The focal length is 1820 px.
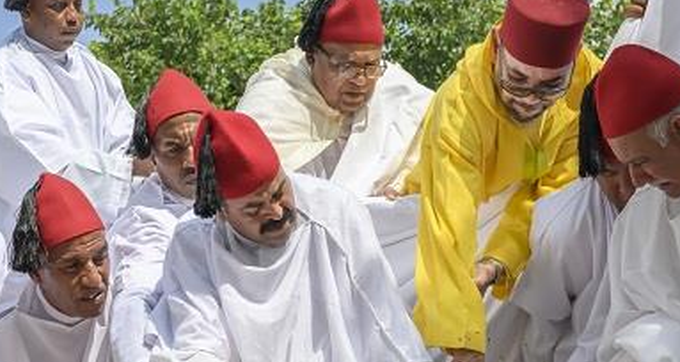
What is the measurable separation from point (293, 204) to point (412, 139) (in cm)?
168

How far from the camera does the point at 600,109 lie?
5.67m

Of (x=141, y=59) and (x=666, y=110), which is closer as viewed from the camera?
(x=666, y=110)

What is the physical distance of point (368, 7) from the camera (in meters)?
7.86

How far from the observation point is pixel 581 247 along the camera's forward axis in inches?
267

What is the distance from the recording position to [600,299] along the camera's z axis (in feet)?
21.6

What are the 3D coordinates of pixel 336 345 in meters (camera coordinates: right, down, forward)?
(-0.01, 0.56, 6.21)

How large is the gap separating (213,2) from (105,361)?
16.2 meters

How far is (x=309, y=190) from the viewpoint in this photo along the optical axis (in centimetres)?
640

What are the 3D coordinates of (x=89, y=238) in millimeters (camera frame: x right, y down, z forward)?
(-918, 212, 6648)

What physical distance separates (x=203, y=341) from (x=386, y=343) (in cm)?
62

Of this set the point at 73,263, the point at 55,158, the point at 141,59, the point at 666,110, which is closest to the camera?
the point at 666,110

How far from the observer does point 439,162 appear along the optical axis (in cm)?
680

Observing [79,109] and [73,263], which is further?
[79,109]

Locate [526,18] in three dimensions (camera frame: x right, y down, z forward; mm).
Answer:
(689, -601, 6754)

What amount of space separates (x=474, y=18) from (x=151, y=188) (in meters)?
14.7

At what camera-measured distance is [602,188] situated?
6378mm

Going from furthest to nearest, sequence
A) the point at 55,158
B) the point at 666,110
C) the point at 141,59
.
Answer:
the point at 141,59, the point at 55,158, the point at 666,110

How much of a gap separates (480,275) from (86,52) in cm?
295

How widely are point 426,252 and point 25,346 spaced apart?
1534mm

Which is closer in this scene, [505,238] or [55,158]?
[505,238]

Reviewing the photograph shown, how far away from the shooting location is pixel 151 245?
7.04m

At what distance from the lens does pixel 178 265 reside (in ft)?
21.0
